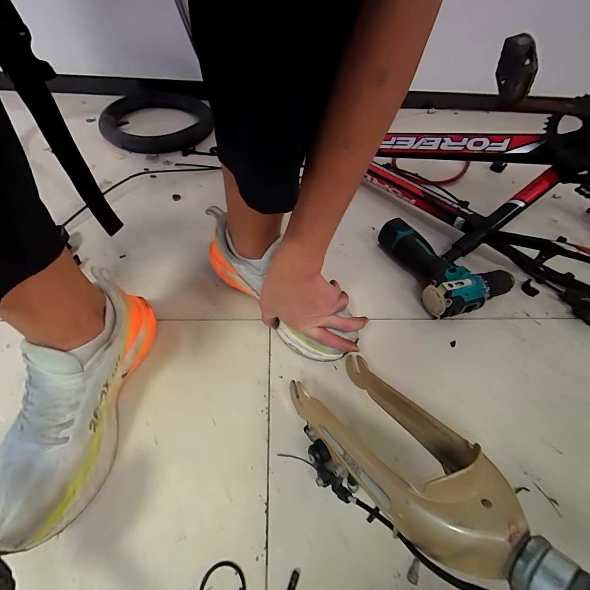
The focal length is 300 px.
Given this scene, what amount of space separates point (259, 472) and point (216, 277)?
304mm

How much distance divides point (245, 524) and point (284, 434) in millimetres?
97

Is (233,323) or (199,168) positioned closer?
(233,323)

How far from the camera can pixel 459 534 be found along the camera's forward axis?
0.202 m

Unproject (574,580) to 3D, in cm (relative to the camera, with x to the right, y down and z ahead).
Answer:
(16.6, 16.9, 17.5)

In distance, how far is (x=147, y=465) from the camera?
0.342m

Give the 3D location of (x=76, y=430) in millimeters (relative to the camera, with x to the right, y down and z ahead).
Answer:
(-222, 138, 300)

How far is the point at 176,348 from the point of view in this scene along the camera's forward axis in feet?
1.402

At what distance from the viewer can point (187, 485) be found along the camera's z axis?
0.333 meters

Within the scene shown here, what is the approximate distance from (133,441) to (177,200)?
0.463 meters

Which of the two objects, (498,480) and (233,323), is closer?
(498,480)

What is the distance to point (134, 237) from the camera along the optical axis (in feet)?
1.793

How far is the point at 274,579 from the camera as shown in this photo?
11.44 inches

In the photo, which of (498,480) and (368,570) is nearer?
(498,480)

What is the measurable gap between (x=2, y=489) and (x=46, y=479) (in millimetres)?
35

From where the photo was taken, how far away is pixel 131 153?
2.306ft

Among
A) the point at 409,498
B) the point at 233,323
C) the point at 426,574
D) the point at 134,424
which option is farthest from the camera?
the point at 233,323

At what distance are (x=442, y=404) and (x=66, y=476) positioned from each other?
17.63 inches

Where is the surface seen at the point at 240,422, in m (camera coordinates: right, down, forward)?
(-0.069, 0.162, 0.375)

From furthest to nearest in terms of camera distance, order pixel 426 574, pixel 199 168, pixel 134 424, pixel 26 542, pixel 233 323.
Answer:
pixel 199 168, pixel 233 323, pixel 134 424, pixel 426 574, pixel 26 542

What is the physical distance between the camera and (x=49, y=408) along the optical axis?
0.290m

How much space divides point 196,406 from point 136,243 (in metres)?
0.331

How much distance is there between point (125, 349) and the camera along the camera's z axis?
0.364 meters
